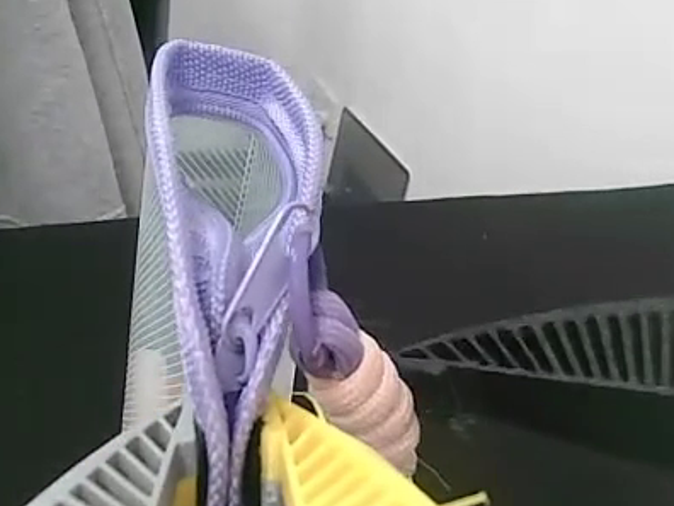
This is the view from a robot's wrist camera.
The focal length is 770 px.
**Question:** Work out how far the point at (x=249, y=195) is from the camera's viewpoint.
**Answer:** 16 cm

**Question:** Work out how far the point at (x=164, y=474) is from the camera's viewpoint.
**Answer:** 10 cm

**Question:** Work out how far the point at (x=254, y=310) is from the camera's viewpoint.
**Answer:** 13 cm

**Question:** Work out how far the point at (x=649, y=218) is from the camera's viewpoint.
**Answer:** 60 cm

